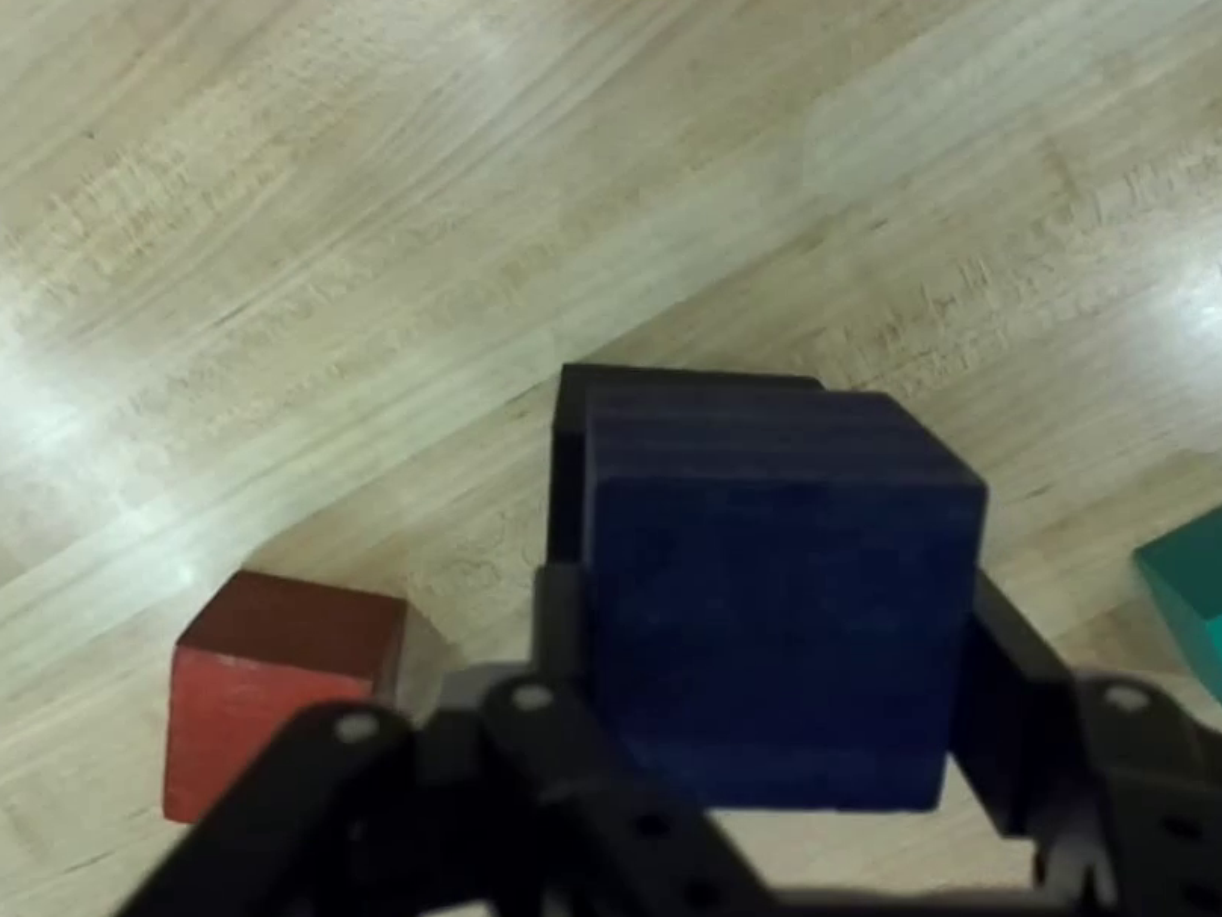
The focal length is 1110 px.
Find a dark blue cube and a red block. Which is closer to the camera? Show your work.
Dark blue cube: pixel (785, 507), depth ≈ 14.5 cm
Red block: pixel (289, 643), depth ≈ 27.9 cm
Comparison: 14.5 < 27.9
Closer: dark blue cube
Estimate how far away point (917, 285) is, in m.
0.280
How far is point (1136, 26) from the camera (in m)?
0.259
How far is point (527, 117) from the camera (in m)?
0.273
